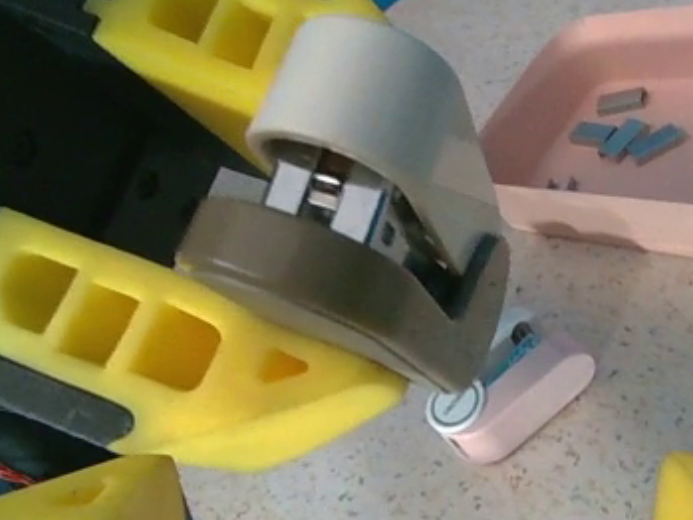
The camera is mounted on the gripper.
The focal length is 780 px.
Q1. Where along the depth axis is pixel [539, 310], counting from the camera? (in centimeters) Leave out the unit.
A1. 35.6

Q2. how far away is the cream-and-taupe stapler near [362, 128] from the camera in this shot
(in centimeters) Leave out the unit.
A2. 8.2

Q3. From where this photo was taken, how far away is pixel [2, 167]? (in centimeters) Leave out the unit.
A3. 14.1

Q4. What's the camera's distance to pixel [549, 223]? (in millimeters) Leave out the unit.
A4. 369

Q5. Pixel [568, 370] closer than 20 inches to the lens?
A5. Yes.

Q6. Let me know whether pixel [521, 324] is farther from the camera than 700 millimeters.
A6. No.

